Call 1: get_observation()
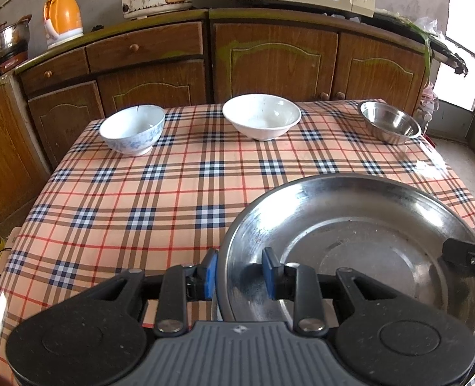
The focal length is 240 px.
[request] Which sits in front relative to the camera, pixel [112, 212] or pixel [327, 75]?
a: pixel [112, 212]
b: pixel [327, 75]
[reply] a
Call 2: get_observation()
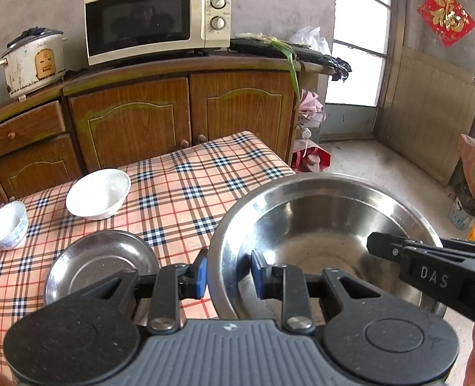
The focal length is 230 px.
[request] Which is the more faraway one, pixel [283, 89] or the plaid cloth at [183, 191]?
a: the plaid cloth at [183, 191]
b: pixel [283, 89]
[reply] b
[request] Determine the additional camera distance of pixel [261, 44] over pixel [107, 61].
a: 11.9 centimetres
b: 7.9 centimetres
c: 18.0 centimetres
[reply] a
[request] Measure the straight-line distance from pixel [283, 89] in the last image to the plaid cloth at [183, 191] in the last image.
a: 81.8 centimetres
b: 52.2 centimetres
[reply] b
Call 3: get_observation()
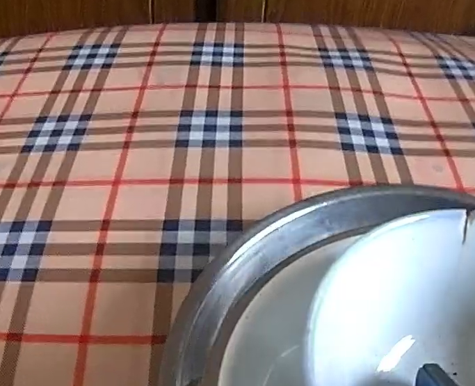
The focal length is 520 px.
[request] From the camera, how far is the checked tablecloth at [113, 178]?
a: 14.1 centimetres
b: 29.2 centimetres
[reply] b
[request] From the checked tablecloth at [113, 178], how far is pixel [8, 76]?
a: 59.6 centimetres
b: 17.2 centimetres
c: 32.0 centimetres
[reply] b
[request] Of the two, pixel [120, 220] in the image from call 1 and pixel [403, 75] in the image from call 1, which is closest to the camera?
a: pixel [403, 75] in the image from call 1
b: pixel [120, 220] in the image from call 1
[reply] b
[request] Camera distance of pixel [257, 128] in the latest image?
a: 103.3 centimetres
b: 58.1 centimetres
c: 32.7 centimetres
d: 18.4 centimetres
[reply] c
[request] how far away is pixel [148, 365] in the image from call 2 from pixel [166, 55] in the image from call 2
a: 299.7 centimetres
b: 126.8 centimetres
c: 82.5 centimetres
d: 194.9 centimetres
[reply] c
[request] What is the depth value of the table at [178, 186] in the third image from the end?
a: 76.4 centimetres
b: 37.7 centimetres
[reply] b
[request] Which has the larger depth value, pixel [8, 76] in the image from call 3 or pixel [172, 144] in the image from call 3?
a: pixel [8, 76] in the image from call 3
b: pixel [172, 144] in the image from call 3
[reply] a
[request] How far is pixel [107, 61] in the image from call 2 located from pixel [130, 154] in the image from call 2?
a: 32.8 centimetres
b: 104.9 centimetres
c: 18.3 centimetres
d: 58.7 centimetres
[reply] a
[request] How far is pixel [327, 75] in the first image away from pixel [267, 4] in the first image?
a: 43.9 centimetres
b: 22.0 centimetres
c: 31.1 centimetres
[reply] c
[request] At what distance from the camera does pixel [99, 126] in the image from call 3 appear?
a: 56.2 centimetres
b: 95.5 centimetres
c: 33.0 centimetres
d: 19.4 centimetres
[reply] c
